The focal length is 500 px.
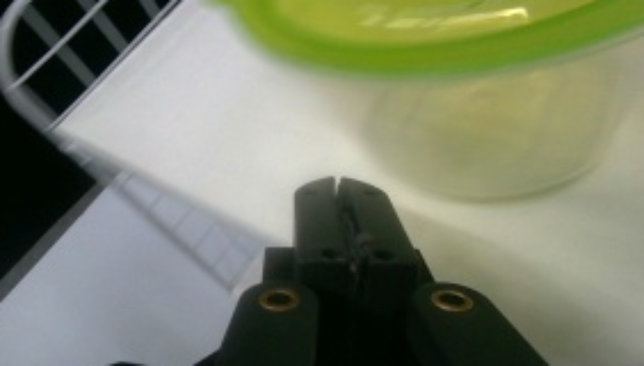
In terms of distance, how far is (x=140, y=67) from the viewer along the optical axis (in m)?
0.235

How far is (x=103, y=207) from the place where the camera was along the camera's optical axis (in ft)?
1.639

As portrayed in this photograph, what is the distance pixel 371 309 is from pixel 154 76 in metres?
0.185

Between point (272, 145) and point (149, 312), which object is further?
point (149, 312)

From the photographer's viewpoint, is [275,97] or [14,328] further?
[14,328]

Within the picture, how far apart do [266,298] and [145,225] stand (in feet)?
1.388

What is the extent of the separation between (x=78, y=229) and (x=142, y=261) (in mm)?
107

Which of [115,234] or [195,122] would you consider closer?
[195,122]

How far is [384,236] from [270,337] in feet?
0.094

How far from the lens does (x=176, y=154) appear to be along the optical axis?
187mm

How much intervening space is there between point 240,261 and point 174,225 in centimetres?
9.0

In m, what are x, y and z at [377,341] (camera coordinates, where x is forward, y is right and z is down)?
(0.078, 0.009, 0.025)

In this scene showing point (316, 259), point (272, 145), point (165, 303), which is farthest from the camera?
point (165, 303)

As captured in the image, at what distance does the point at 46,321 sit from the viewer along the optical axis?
0.428 metres

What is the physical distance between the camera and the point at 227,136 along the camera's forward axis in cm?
18.3

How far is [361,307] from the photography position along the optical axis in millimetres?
77

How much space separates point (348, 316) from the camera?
79 mm

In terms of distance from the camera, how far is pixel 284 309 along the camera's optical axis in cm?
6.9

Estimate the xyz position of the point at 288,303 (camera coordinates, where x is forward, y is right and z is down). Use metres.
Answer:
(0.071, -0.005, 0.017)

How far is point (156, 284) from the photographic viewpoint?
0.414m

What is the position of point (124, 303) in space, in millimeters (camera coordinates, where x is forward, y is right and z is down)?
(413, -170, 103)

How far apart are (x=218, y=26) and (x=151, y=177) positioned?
89mm

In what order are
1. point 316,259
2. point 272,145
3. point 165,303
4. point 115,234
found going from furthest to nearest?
point 115,234 → point 165,303 → point 272,145 → point 316,259
